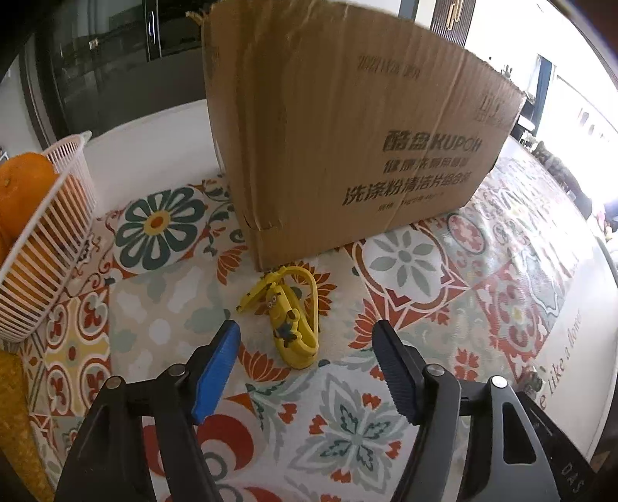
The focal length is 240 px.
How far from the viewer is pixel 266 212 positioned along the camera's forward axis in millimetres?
108

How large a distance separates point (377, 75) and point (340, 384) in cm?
15.1

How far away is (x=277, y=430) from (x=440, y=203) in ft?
0.687

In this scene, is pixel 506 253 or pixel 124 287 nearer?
pixel 124 287

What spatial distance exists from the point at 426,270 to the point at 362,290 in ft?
0.195

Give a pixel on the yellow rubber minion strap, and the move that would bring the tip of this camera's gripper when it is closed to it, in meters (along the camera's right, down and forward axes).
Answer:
[288, 321], offset (-0.009, -0.006, -0.015)

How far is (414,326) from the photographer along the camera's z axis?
0.145m

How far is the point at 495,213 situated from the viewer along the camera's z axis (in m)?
0.231

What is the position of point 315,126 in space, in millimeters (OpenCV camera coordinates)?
(4, -52, 79)

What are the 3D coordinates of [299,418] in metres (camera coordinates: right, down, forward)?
(-0.004, 0.085, 0.110)

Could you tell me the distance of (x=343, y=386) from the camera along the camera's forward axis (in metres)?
0.122

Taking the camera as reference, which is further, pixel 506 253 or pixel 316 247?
pixel 506 253

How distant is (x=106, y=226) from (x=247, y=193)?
0.606 feet

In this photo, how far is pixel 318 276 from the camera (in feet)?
0.523

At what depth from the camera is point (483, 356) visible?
13.3 centimetres

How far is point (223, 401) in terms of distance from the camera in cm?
11.1

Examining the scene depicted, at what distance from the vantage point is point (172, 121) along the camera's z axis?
297mm

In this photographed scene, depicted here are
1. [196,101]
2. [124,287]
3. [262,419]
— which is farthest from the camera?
[196,101]
